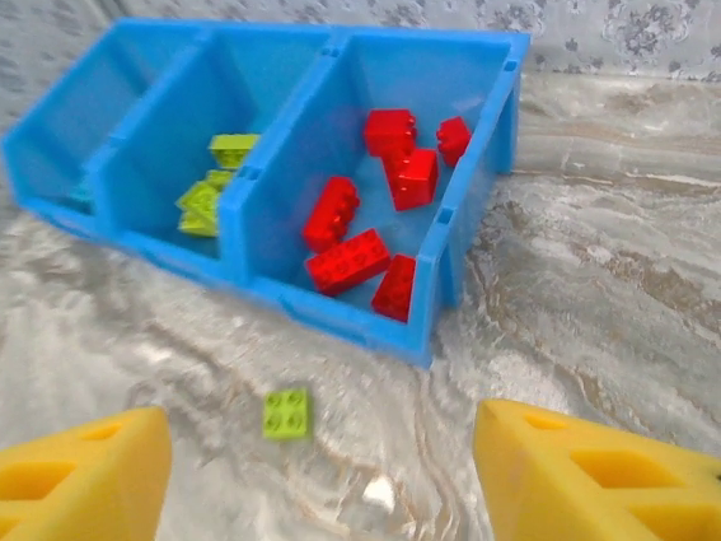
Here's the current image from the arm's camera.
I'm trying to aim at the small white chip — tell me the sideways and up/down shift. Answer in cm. Go 4 centimeters to the right and 22 centimeters down.
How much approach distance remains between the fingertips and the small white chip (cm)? 15 centimeters.
